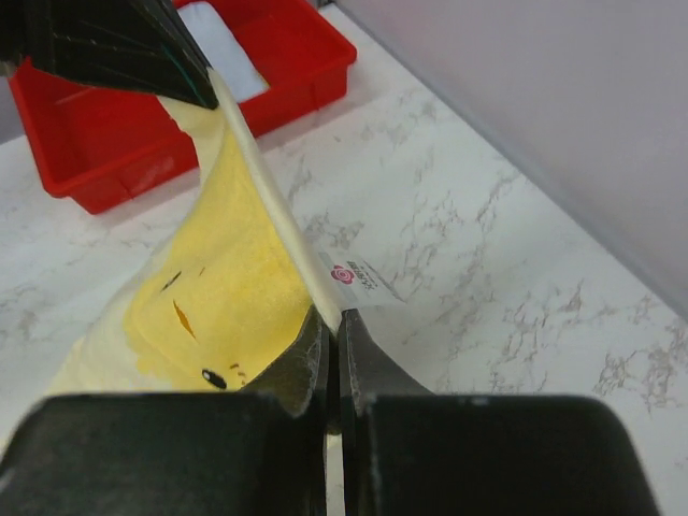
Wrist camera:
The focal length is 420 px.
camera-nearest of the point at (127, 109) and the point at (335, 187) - The point at (335, 187)
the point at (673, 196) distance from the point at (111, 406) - 518 mm
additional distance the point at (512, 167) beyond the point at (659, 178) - 150 mm
